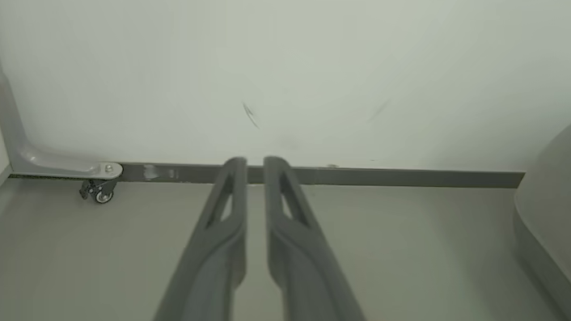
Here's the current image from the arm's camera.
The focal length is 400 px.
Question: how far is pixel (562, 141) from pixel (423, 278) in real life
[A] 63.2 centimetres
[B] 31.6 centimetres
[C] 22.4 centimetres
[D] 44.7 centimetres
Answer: B

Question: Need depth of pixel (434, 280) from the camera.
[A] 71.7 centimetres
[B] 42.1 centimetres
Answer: A

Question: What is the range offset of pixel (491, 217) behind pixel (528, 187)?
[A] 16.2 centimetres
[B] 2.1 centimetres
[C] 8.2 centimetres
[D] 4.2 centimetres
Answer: A

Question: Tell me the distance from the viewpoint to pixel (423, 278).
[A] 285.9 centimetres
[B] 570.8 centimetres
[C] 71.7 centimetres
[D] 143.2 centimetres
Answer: C

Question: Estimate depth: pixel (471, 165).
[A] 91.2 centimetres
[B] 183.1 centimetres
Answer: A

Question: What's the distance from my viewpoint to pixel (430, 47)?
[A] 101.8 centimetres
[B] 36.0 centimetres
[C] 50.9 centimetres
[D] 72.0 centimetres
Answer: D

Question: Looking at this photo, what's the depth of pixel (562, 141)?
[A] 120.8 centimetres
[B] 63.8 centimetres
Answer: B

